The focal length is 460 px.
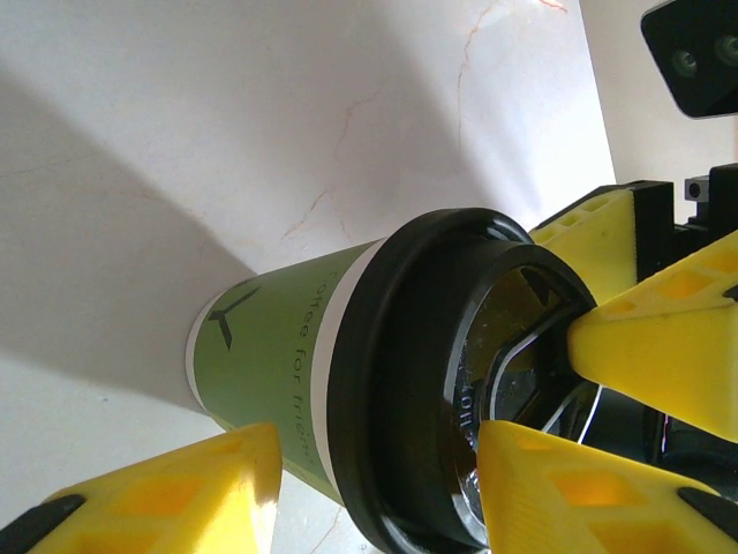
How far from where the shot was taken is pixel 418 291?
9.8 centimetres

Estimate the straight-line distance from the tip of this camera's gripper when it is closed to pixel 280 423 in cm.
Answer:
2.9

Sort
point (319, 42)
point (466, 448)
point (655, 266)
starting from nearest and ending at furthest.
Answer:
point (466, 448) < point (655, 266) < point (319, 42)

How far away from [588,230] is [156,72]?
17.7 cm

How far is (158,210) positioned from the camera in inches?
6.75

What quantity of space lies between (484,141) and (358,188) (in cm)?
14.4

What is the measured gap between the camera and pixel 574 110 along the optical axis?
47.3 centimetres

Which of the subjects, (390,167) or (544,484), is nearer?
(544,484)

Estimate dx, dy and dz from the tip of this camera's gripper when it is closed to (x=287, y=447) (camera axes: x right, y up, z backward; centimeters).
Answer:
(-2.2, -0.7, -1.7)

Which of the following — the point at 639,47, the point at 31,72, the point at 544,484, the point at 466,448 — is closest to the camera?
the point at 544,484

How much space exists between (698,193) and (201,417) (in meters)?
0.217

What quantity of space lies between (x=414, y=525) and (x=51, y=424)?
0.122m

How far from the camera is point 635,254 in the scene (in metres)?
0.178

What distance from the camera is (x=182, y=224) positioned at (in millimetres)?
178

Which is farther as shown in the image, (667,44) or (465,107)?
(465,107)

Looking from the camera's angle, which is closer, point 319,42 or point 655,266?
point 655,266

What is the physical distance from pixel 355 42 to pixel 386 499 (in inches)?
9.26

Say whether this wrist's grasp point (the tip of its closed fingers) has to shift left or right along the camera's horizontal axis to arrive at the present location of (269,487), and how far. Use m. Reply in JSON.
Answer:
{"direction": "left", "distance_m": 0.021}

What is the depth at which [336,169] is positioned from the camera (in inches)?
9.25

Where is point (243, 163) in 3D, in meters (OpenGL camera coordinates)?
(-0.055, 0.049, -0.198)

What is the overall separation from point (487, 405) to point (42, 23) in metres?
0.181

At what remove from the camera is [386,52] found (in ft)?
0.878

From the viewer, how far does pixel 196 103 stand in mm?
184

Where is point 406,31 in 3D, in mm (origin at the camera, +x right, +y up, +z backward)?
(23, 153, -282)

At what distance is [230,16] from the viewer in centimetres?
19.7

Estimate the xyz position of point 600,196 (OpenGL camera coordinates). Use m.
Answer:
(0.095, 0.033, -0.185)

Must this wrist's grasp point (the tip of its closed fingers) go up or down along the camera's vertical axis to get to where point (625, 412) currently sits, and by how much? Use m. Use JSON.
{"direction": "down", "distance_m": 0.076}
